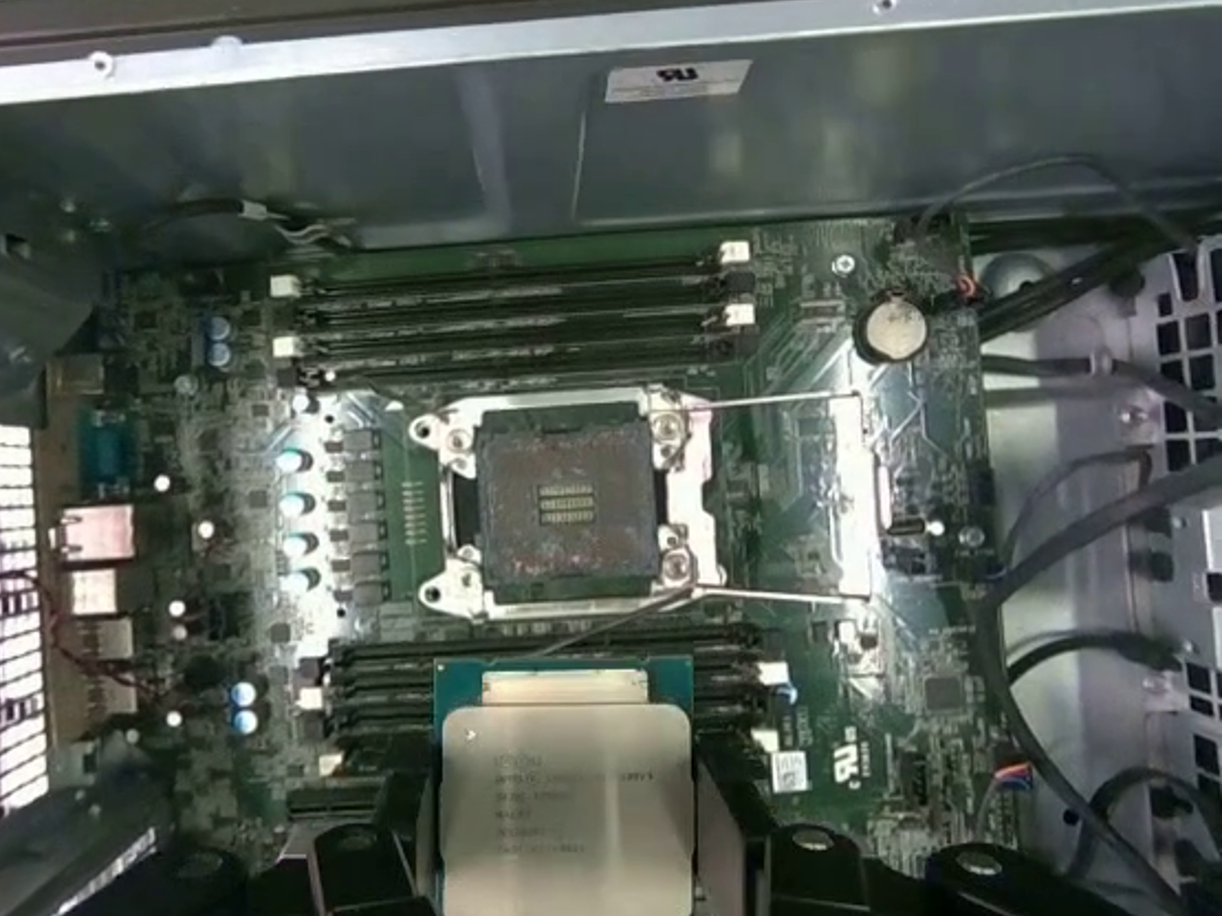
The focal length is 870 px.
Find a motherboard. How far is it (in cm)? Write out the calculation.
Pixel: (388, 463)
Endpoints: (118, 588), (989, 539)
Apparent size = √((989 − 118)² + (588 − 539)²) = 872 px
Actual size ≈ 28.9 cm
Distance = focal length × actual size ÷ apparent size = 870 × 28.9 ÷ 872 = 28.8 cm
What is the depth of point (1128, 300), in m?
0.31
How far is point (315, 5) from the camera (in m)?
0.15
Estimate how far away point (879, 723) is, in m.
0.29
